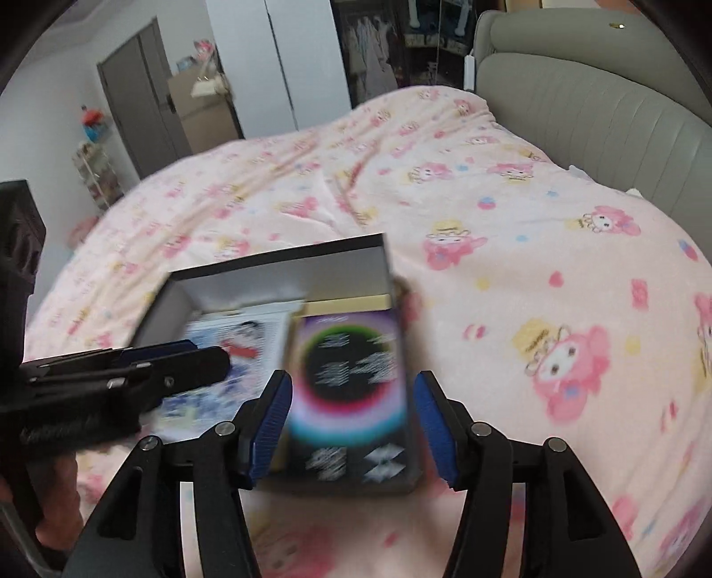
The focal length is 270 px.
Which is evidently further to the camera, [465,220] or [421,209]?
[421,209]

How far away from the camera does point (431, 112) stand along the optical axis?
690mm

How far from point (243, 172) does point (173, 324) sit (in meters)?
0.609

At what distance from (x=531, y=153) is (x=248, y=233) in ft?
1.997

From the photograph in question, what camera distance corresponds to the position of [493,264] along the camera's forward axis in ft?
0.922

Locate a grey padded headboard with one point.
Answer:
(601, 134)

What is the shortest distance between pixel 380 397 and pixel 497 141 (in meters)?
0.590

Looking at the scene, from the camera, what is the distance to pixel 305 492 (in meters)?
0.207

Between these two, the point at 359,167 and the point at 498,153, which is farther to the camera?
the point at 359,167

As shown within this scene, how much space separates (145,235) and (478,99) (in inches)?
46.34

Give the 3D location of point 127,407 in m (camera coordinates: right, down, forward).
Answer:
(-0.090, 0.041, 0.076)

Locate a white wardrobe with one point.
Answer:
(276, 67)

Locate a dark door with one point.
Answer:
(138, 89)

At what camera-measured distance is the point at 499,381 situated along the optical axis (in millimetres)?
206

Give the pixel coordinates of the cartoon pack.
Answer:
(249,338)

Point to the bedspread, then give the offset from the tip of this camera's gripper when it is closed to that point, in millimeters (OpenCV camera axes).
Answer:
[490, 267], offset (154, -78, 153)

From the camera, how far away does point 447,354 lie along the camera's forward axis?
0.259 metres

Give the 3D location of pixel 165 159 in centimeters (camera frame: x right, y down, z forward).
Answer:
(-180.2, -139.7, 191.8)

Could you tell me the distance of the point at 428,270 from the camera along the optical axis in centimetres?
34.3

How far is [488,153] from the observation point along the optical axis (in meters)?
0.450

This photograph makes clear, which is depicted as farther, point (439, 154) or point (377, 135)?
point (377, 135)

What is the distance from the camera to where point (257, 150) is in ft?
2.719
